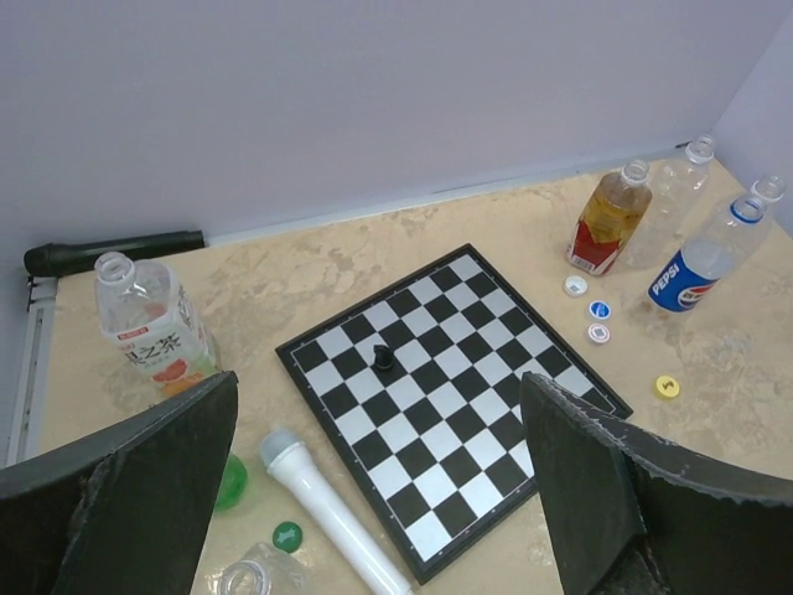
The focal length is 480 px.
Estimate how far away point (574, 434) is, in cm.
10.2
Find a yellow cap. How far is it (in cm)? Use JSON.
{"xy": [667, 387], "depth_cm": 60.8}
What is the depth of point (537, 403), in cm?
12.9
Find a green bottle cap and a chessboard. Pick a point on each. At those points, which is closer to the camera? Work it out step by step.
Green bottle cap: at (288, 536), depth ≈ 50.0 cm
Chessboard: at (425, 430), depth ≈ 55.6 cm
Compare the depths: 50.0 < 55.6
Closer to the camera: green bottle cap
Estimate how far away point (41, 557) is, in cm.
6.7
